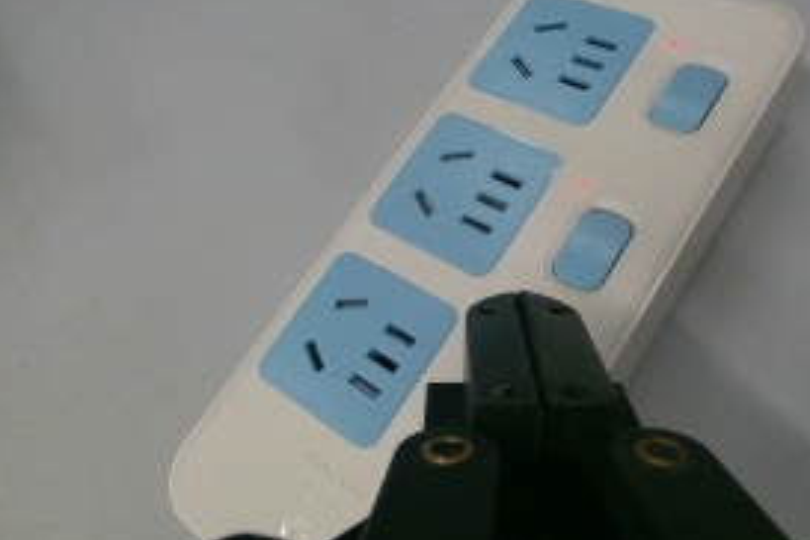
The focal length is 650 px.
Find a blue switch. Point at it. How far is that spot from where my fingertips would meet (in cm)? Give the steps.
Where the fingertips would meet: at (501, 334), depth ≈ 11.2 cm
Blue switch: at (591, 247), depth ≈ 13.2 cm
Ahead = object depth - fingertip depth = 13.2 - 11.2 = 2.0 cm
Right of the fingertips ≈ 2.0 cm
Down from the fingertips ≈ -1.6 cm
Distance = √(ahead² + right² + down²) = √(2.0² + 2.0² + (-1.6)²) = 3.2 cm
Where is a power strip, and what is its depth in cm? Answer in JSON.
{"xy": [553, 191], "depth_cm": 13.9}
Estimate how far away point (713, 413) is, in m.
0.14
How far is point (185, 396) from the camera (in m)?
0.18
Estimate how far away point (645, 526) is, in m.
0.06
